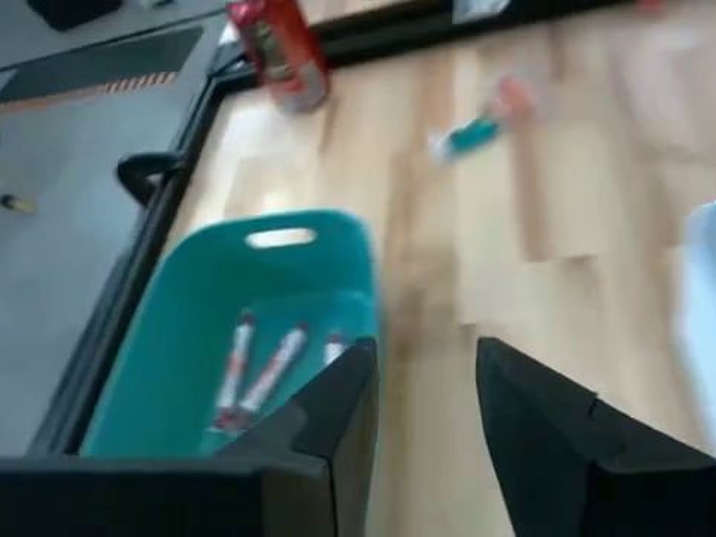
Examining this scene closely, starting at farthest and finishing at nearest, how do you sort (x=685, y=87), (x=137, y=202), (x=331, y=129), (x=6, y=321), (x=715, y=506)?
(x=6, y=321) > (x=137, y=202) > (x=331, y=129) > (x=685, y=87) > (x=715, y=506)

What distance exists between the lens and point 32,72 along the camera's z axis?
3213mm

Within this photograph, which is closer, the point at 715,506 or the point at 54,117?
the point at 715,506

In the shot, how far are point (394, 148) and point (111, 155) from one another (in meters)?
2.275

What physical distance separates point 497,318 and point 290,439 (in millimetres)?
264

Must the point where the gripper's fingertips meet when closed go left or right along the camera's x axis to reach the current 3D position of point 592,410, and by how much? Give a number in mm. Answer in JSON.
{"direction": "right", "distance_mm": 18}

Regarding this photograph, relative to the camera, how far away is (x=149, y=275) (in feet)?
1.426

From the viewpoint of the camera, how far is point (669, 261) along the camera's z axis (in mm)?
289

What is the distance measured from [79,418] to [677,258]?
421 millimetres

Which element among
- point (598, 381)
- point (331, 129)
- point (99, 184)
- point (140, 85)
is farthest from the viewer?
point (140, 85)

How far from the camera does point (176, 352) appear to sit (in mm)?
317

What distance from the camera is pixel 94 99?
2727 mm

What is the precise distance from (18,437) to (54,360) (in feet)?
0.854

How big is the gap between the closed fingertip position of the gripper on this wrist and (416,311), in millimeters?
224

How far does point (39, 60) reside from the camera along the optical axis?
3.297m

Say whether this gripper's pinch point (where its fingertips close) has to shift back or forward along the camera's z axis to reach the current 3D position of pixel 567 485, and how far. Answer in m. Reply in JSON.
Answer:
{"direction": "back", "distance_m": 0.046}

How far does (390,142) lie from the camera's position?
0.436 m

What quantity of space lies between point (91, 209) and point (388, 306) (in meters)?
2.150

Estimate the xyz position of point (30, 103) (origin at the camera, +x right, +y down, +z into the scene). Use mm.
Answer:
(-1934, -976, 2954)

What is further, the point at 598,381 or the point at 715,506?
the point at 598,381

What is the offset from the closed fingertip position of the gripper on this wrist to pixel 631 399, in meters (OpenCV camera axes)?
(0.134, 0.051, 0.145)

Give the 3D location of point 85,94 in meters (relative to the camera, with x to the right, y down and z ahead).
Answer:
(-1.525, -0.977, 2.791)

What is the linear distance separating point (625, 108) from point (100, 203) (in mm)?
2206

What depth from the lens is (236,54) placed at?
0.572m

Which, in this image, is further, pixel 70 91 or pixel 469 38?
pixel 70 91

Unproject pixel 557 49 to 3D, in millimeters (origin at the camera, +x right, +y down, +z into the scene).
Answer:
(183, -201, 433)

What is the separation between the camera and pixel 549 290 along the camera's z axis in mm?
306
